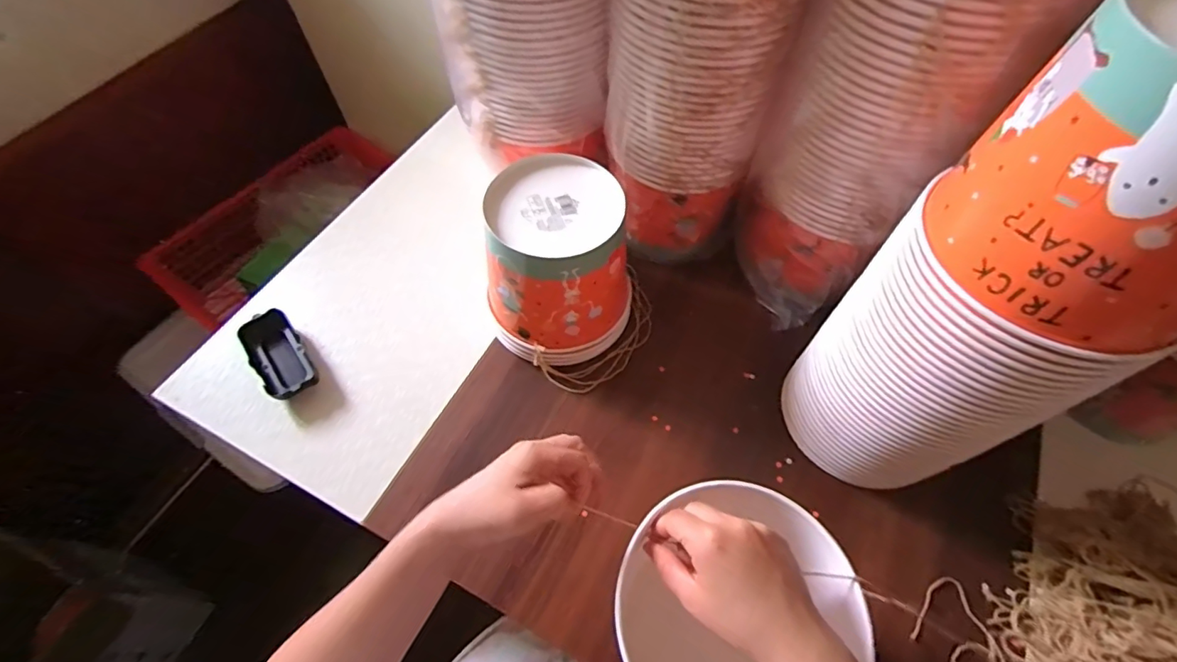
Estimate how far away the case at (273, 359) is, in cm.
55.4
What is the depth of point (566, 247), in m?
0.472
